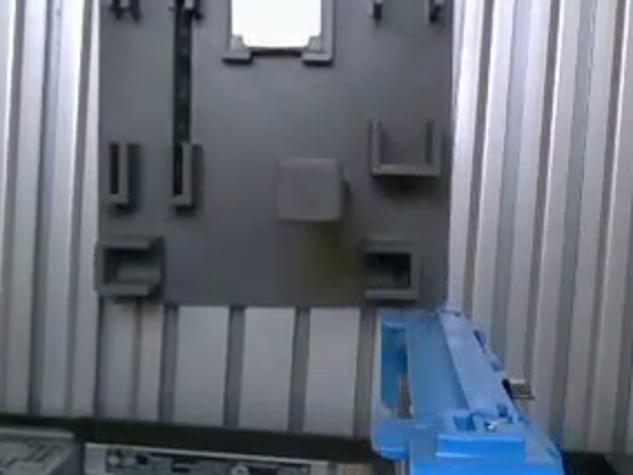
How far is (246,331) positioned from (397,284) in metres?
0.097

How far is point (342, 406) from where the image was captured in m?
0.530

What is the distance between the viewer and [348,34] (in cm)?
51.8

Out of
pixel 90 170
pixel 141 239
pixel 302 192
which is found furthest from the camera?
pixel 90 170

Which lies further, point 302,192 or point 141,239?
point 141,239

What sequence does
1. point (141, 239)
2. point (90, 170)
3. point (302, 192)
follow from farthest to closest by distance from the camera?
point (90, 170) → point (141, 239) → point (302, 192)

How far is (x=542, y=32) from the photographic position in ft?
1.720

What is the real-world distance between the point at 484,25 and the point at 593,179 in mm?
114

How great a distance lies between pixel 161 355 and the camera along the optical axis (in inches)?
20.91

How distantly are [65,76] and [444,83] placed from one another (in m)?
0.223

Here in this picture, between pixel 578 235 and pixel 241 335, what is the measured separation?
0.211 meters

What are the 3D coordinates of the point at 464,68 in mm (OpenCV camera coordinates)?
(89, -102, 525)

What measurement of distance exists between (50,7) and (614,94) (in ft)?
1.113

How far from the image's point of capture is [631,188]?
0.523 metres

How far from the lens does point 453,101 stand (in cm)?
52.5

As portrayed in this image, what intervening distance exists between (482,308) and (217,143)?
18.5 centimetres

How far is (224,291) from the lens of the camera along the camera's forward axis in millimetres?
524

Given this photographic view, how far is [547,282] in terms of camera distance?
1.723ft

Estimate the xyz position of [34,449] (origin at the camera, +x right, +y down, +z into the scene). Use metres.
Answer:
(-0.155, 0.117, 0.498)

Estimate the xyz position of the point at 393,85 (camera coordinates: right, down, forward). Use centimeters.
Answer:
(4.6, -8.9, 51.7)

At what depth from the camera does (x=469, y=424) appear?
137 millimetres

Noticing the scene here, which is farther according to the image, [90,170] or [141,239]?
[90,170]
